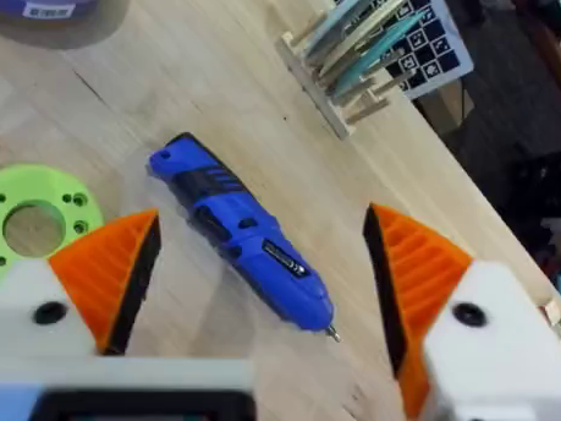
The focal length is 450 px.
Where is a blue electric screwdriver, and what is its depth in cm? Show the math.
Pixel: (242, 230)
Opposite edges: (228, 263), (276, 218)
Span in pixels = √((276 − 228)² + (263 − 218)²) = 66 px
True span ≈ 5.3 cm
Distance from the camera = focal length × true span / span in pixels = 450 × 5.3 / 66 = 36.1 cm
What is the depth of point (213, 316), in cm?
36.6
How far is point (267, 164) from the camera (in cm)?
43.1
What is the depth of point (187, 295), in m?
0.358
